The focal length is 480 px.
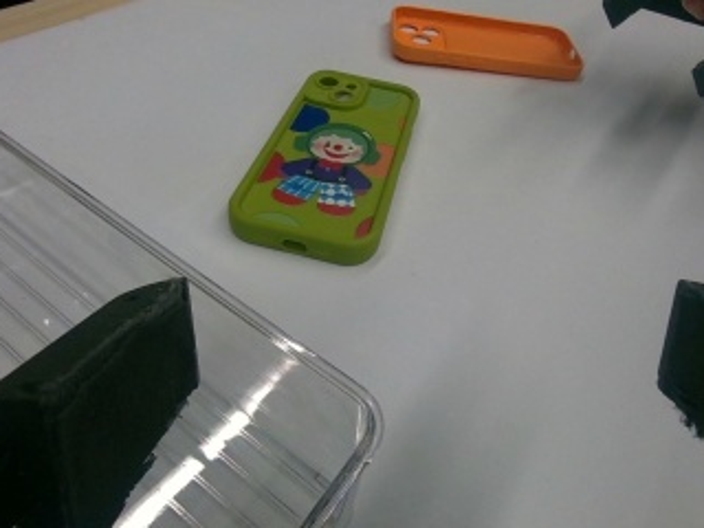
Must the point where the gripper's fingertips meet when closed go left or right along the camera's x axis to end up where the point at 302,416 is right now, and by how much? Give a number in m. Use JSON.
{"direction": "left", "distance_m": 0.036}

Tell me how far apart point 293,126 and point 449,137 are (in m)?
0.099

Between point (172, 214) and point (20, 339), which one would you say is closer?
point (20, 339)

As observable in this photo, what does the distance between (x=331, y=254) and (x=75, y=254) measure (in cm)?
11.5

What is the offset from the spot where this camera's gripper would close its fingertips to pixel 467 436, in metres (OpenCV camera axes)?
(0.027, 0.058, 0.066)

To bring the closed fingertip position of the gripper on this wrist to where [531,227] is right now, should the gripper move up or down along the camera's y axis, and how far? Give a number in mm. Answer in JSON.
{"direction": "up", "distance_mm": 27}

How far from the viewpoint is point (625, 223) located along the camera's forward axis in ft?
0.861

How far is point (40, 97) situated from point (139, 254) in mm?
150

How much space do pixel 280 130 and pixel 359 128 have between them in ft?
0.151

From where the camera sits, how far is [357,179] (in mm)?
252

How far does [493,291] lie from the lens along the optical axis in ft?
0.736

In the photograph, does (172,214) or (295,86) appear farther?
(295,86)

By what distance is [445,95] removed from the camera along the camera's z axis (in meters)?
0.334

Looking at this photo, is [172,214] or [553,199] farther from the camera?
[553,199]

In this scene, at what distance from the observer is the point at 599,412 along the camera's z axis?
0.618 feet

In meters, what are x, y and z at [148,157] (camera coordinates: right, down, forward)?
(-0.112, -0.059, 0.271)

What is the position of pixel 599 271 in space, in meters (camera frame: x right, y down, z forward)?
(0.128, 0.004, 0.237)

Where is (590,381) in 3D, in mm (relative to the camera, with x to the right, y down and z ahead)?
(102, 50, 197)

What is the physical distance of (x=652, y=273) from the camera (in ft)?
0.785

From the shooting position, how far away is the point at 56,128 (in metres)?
0.281

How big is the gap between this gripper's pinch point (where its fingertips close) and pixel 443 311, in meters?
0.107

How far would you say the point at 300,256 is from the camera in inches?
9.07

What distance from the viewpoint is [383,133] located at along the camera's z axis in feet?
0.924

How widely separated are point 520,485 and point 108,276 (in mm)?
190

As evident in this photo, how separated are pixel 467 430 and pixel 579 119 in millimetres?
252

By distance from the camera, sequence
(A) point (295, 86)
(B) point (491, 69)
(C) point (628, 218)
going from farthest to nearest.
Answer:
(B) point (491, 69) > (A) point (295, 86) > (C) point (628, 218)

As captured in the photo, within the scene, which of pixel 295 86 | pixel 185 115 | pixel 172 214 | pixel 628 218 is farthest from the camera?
pixel 295 86
